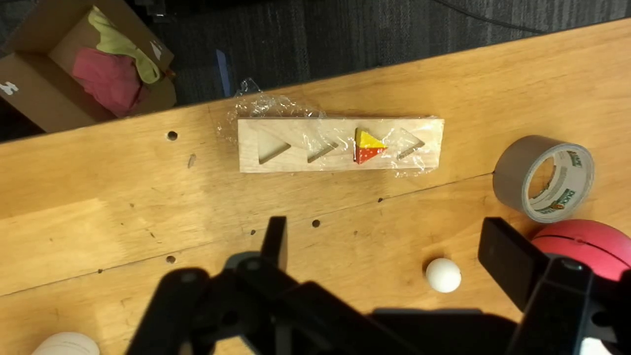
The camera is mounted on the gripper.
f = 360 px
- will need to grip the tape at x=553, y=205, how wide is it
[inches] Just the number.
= 4.0
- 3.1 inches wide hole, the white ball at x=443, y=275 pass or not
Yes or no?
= Yes.
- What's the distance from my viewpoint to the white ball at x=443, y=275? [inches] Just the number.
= 16.6
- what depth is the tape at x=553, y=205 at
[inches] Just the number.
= 17.0
